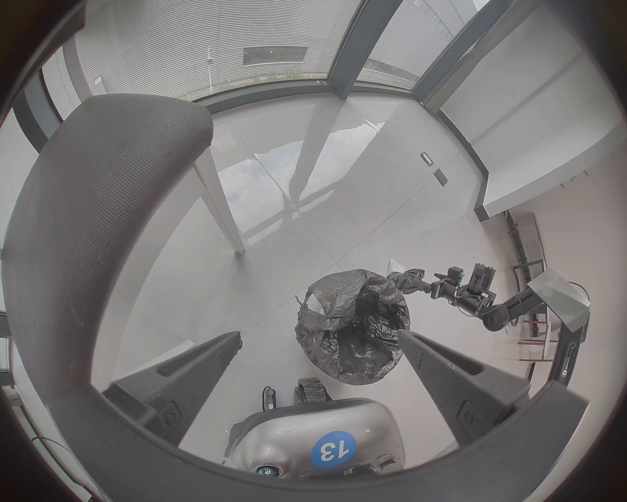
Not the pixel distance, the real one: how far is the spot at (x=315, y=237) from the spot at (x=329, y=362)? Round it. Tell me briefly.
Answer: It comes to 0.41 m.
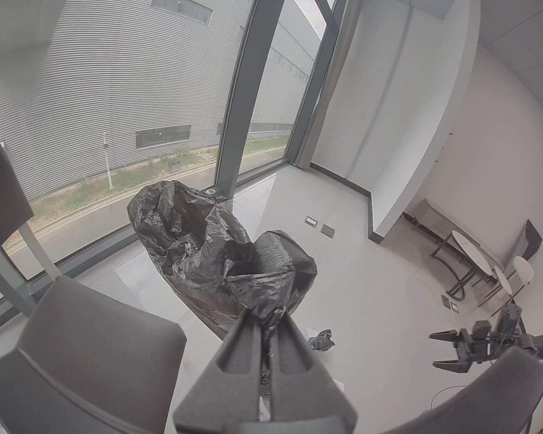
Not the pixel distance, the real one: how far is the spot at (x=124, y=125) from the spot at (x=318, y=348)? Round it. Tell me briefly.
Answer: It comes to 1.31 m.
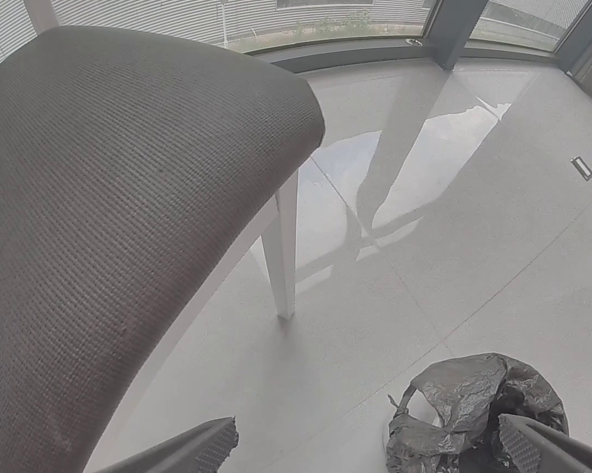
Not the pixel distance, the real one: how far is the spot at (x=471, y=84) from the spot at (x=494, y=455)? Round it. Tell me briefly.
Answer: It comes to 1.31 m.
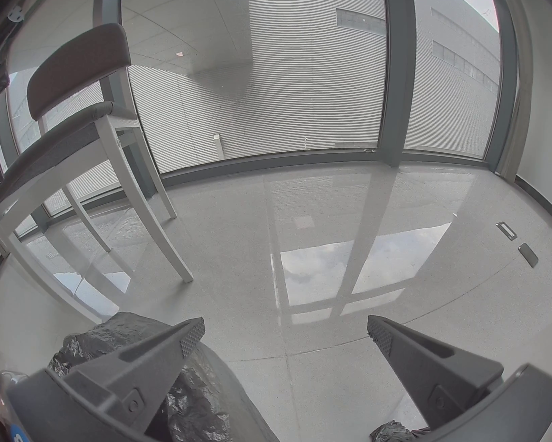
Not the pixel distance, the real one: how far is the spot at (x=313, y=123) from the spot at (x=407, y=97)? Round it. Tell me briefly.
Answer: It comes to 0.55 m.
